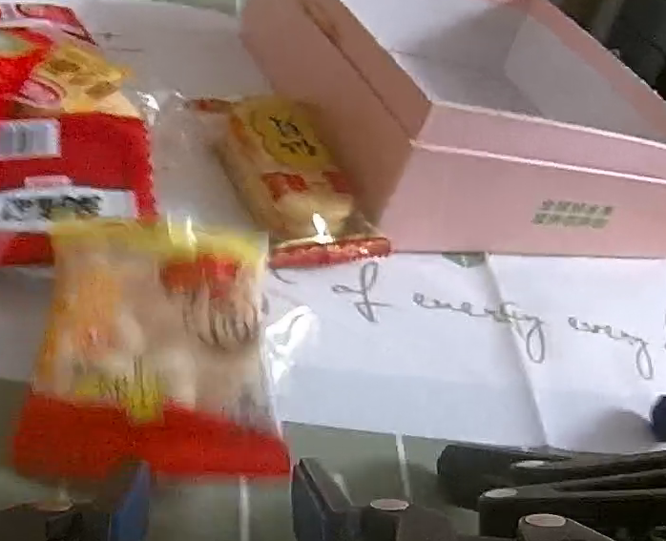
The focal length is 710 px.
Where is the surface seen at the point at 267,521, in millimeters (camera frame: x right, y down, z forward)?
(-16, 67, 182)

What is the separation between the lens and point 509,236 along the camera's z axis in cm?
30.5

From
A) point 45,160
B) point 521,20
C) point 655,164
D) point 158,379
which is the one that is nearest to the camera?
point 158,379

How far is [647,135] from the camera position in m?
0.371

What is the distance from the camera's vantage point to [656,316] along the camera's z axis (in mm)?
323

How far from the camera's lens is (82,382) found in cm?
16.6

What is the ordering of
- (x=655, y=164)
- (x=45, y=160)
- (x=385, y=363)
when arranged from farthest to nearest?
1. (x=655, y=164)
2. (x=385, y=363)
3. (x=45, y=160)

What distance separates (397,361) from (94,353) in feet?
0.360

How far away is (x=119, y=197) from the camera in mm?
219

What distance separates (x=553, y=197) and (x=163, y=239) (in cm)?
17.4

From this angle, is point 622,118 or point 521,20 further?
point 521,20

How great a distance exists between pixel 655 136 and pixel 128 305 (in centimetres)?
30.8

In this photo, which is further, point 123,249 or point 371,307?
point 371,307

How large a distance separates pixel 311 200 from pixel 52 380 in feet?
0.414

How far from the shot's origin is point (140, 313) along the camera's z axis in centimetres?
18.2

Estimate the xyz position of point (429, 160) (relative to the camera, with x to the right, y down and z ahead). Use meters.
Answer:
(0.036, -0.040, 0.257)

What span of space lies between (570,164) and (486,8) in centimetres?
21.4

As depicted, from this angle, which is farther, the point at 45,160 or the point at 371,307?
the point at 371,307

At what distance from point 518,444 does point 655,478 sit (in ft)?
0.310

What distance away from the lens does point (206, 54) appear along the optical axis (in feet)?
1.217

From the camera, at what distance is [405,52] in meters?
0.455

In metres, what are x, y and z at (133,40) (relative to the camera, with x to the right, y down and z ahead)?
(-0.104, -0.125, 0.361)

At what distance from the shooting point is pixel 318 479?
4.91 inches
